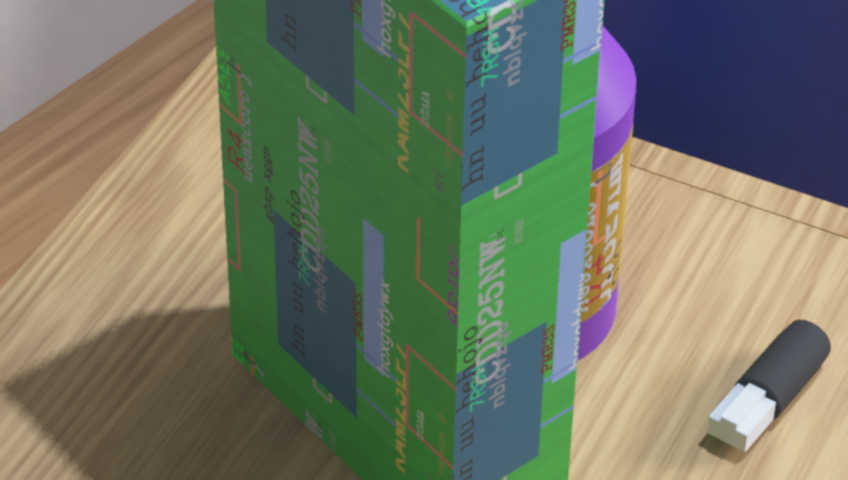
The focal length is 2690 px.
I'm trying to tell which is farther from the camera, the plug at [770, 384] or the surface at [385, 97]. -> The plug at [770, 384].
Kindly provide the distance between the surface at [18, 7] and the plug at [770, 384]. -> 633 millimetres.
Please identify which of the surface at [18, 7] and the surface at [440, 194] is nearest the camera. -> The surface at [440, 194].
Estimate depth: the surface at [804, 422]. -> 719 millimetres.
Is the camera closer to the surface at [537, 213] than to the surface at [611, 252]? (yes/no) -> Yes.
